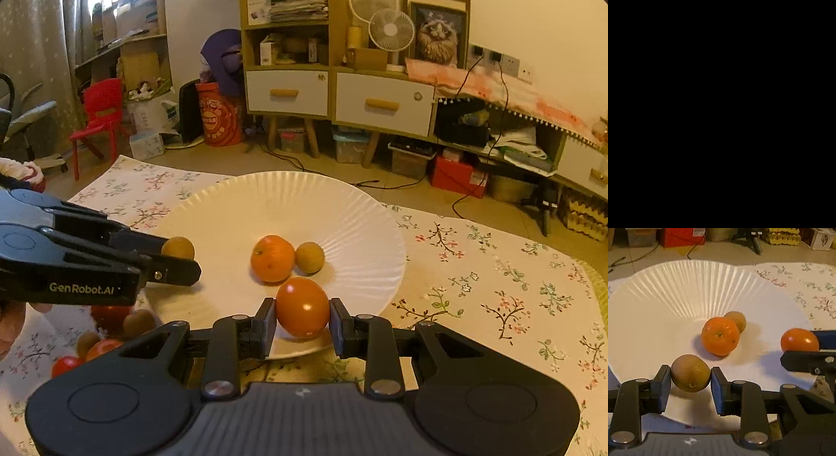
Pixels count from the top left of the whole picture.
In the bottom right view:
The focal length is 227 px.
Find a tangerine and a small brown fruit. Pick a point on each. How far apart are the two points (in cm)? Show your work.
Tangerine: pixel (719, 336), depth: about 20.2 cm
Small brown fruit: pixel (736, 318), depth: about 22.4 cm
Offset in the image plane: about 2.6 cm
Depth offset = 22.4 - 20.2 = 2.2 cm
Total distance = sqrt(offset in the image plane^2 + depth offset^2) = sqrt(2.6^2 + 2.2^2) = 3.4 cm
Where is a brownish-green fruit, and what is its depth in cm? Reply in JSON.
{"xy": [691, 374], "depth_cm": 13.6}
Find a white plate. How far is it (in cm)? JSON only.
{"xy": [666, 306], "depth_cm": 24.4}
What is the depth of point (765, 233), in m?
1.238
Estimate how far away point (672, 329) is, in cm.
23.2
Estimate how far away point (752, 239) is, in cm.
114.8
